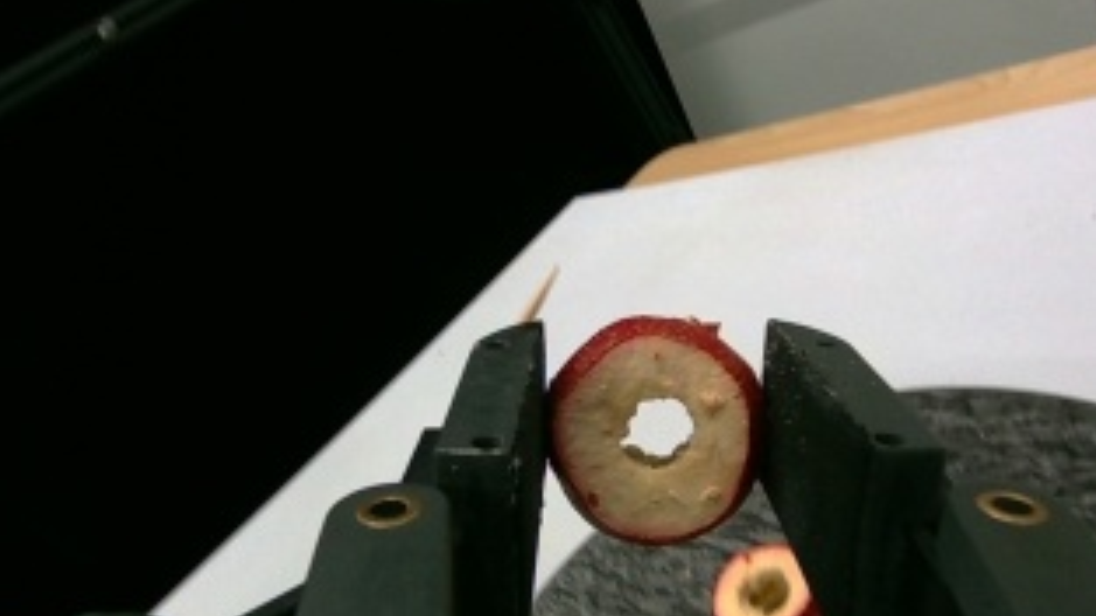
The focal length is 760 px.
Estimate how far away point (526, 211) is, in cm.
158.9
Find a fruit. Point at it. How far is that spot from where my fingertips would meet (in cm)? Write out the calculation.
Where the fingertips would meet: pixel (653, 383), depth ≈ 11.2 cm
Fruit: pixel (653, 495), depth ≈ 8.5 cm
Ahead = object depth − fingertip depth = 8.5 − 11.2 = -2.7 cm
Right of the fingertips ≈ -0.2 cm
Down from the fingertips ≈ 1.1 cm
Total distance = √(ahead² + right² + down²) = √((-2.7)² + (-0.2)² + 1.1²) = 2.9 cm
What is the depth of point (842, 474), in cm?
7.6
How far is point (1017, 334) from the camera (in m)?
0.241
